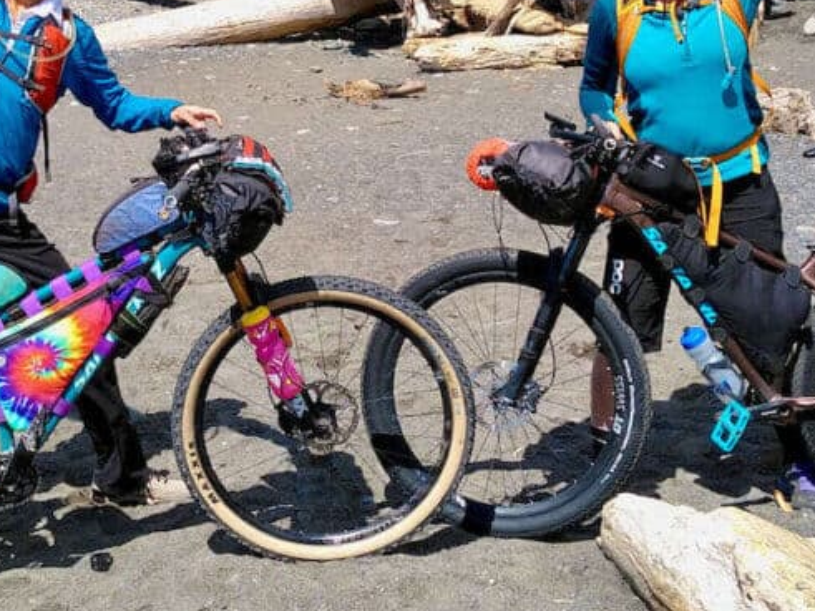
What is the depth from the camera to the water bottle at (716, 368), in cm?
374.0
